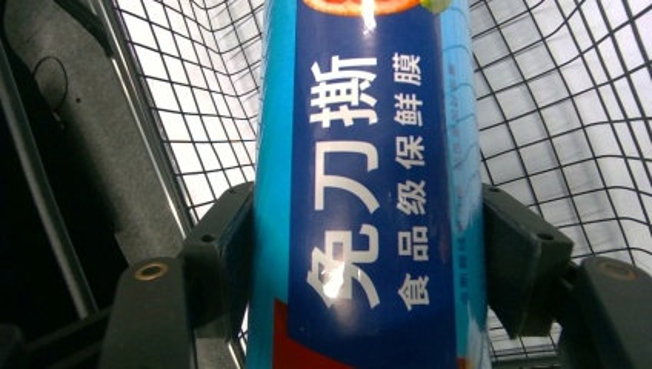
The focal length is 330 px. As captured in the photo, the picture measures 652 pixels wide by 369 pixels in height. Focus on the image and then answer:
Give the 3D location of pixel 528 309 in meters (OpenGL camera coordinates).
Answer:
(0.043, -0.027, -0.071)

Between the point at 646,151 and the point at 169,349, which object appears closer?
the point at 169,349

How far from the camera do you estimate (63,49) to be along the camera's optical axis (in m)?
1.16

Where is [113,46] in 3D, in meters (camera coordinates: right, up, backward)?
(-0.680, 0.440, -1.055)

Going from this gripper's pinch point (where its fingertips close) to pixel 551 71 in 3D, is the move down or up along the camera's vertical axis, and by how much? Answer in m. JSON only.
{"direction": "up", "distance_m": 0.054}

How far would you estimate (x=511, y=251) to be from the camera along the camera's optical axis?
0.07m

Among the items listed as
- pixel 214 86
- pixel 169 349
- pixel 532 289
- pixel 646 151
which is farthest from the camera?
pixel 214 86

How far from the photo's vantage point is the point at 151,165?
1081 mm

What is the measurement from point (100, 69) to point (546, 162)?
1334 mm

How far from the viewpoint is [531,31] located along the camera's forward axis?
13.8 cm

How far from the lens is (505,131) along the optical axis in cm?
14.6

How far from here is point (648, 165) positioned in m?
0.13

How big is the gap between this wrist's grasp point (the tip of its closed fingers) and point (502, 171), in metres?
0.08

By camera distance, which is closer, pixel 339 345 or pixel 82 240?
pixel 339 345

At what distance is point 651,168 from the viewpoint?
129 mm

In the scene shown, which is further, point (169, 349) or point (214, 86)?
point (214, 86)

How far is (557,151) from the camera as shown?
14.0cm

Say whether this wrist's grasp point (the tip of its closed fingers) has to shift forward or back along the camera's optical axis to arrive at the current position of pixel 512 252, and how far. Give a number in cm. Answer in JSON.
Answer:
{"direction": "back", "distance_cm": 4.0}

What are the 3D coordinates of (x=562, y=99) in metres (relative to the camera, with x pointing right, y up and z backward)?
(0.097, 0.035, -0.136)

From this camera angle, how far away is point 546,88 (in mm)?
138

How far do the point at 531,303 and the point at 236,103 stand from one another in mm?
166

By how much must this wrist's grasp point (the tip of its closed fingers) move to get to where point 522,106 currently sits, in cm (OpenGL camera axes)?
(7.4, 4.1, -2.9)

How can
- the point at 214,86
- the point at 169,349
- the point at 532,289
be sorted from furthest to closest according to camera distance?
the point at 214,86
the point at 532,289
the point at 169,349

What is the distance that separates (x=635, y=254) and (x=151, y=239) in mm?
1237

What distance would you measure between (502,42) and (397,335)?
0.14 meters

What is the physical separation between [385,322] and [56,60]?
1.55m

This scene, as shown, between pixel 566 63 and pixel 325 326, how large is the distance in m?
0.14
